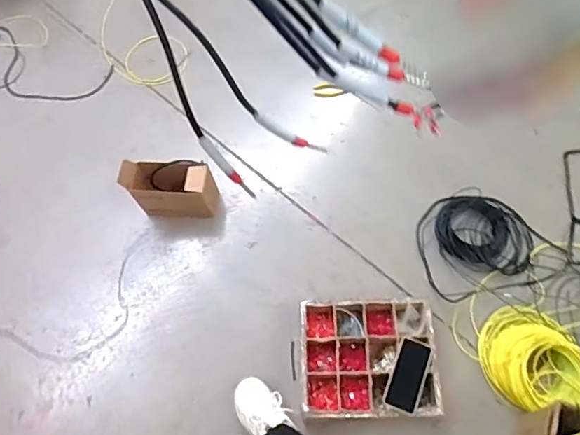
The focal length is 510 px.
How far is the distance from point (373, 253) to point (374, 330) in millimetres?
258

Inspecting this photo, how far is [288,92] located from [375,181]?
487 millimetres

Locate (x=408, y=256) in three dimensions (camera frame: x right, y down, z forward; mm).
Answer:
(332, 106, 1444)

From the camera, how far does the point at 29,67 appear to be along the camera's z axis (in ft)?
5.92

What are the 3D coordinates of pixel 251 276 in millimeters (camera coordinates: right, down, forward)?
(-106, 160, 1433)

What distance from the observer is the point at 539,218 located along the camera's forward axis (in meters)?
1.48

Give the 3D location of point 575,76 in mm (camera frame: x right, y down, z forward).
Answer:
(884, -438, 1538)

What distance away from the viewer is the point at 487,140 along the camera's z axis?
5.118ft

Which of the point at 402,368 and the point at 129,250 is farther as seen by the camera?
the point at 129,250

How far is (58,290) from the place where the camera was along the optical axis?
1520 millimetres

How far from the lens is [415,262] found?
1.43 m

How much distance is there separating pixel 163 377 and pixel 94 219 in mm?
535

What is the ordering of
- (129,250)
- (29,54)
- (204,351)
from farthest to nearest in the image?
(29,54) > (129,250) > (204,351)

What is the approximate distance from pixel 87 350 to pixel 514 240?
1.19 meters

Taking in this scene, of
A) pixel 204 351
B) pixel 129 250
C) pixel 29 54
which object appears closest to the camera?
pixel 204 351

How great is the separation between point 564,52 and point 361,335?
1057mm

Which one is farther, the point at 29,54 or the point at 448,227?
the point at 29,54

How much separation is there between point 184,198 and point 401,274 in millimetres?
657

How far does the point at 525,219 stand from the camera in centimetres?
148.5

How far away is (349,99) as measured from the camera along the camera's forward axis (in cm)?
166.9

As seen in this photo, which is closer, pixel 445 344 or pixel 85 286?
pixel 445 344

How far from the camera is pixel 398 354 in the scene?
4.237ft

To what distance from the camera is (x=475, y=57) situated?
1773mm
